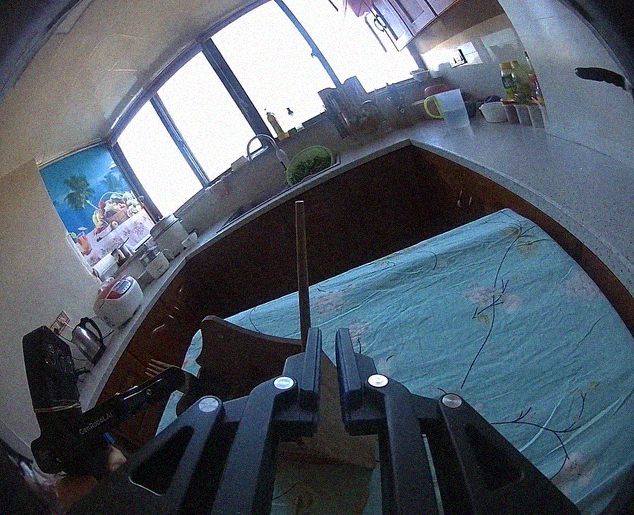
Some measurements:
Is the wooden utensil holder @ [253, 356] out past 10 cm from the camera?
yes
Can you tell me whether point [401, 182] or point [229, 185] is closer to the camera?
point [401, 182]
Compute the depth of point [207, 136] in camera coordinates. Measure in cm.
149.2 cm
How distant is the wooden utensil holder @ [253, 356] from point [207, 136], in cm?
189.4 cm
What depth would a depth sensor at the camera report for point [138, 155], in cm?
151.0 cm
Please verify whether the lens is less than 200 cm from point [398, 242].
yes
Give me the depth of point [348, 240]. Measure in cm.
117.2 cm
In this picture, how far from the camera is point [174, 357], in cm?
100.1 cm
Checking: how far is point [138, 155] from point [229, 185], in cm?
106.8 cm
